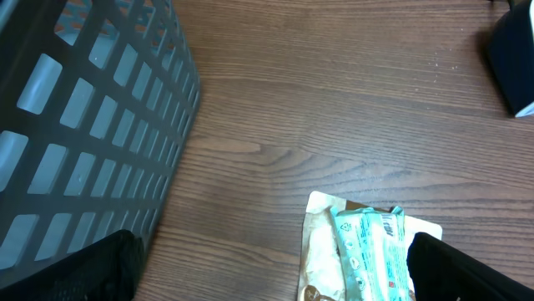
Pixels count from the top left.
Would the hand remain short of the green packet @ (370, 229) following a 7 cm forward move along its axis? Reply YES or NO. YES
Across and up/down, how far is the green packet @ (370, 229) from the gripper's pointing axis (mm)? right by 108 mm, then down by 127 mm
